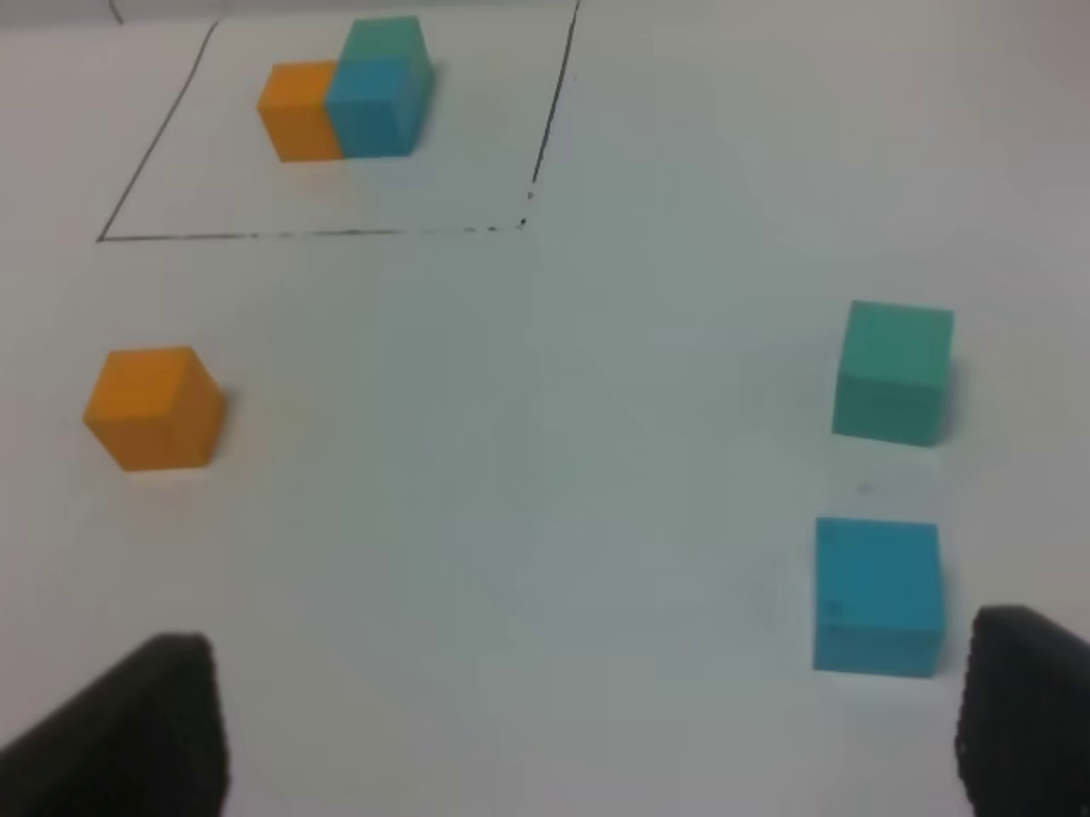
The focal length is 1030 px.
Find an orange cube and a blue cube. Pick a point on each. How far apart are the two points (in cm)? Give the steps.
Orange cube: at (155, 411), depth ≈ 42.7 cm
Blue cube: at (877, 596), depth ≈ 33.5 cm
Gap in the image plane ≈ 27.3 cm
Depth gap = 42.7 - 33.5 = 9.2 cm
Distance = √(gap in the image plane² + depth gap²) = √(27.3² + 9.2²) = 28.8 cm
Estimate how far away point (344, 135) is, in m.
0.57
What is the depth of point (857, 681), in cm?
35.2
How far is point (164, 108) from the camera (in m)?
0.64
